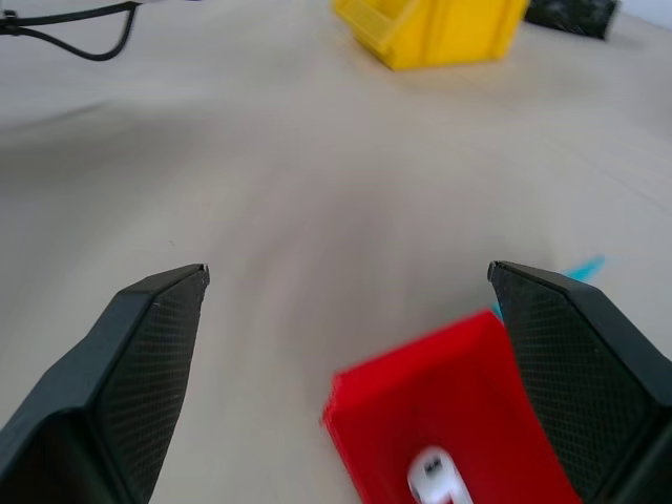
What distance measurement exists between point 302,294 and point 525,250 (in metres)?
0.149

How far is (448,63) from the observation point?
458mm

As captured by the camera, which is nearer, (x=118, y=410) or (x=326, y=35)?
(x=118, y=410)

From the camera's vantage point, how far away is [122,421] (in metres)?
0.061

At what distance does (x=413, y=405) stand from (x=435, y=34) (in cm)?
38.0

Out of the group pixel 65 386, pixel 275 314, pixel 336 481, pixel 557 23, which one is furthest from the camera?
pixel 557 23

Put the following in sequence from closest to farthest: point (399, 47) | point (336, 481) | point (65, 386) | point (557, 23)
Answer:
point (65, 386), point (336, 481), point (399, 47), point (557, 23)

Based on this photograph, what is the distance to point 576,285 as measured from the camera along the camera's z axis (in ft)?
0.256

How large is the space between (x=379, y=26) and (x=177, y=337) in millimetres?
417

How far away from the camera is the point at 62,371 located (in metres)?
0.059

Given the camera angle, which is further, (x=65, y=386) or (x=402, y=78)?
(x=402, y=78)

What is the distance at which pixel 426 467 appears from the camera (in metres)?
0.157

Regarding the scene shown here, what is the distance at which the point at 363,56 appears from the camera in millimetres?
459

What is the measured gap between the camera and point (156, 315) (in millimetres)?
73

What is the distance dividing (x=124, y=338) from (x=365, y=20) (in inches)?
17.81

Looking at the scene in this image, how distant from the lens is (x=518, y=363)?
90 millimetres

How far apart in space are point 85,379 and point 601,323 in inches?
3.14

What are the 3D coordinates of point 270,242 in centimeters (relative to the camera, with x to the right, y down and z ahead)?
(-3.5, -0.5, 25.1)

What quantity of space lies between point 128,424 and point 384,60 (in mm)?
449

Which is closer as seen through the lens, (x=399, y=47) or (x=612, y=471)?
(x=612, y=471)

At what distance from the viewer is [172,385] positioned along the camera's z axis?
0.257 feet

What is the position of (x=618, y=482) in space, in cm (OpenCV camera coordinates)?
(4.4, 3.5, 6.2)

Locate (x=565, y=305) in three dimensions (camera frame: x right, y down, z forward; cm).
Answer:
(4.2, 1.0, 7.3)
